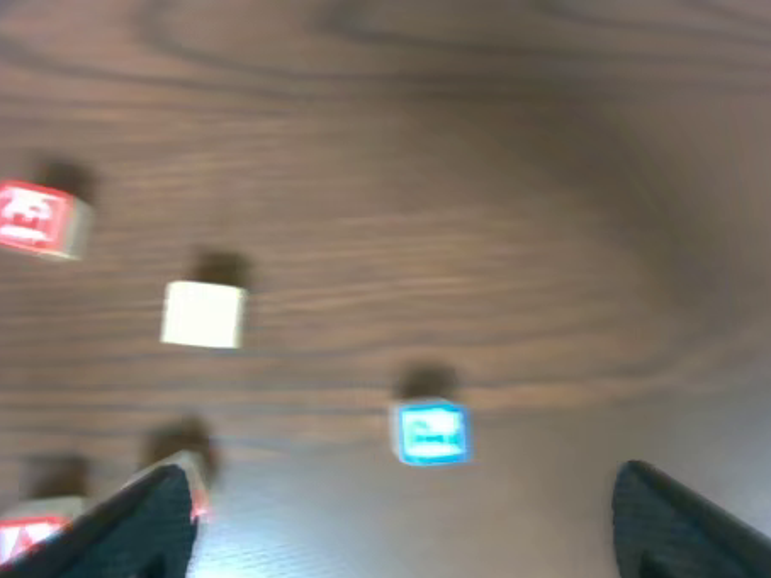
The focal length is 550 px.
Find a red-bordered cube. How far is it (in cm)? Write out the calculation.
Position in the image: (34, 223)
Edges: (29, 252), (44, 187)
Apparent size = sqrt((44 - 29)^2 + (252 - 187)^2) = 67 px
True size ≈ 3.2 cm
Distance = focal length * true size / apparent size = 550 * 3.2 / 67 = 26.3 cm
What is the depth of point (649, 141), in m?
0.355
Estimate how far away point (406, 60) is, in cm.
33.1
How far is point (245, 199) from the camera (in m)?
0.311
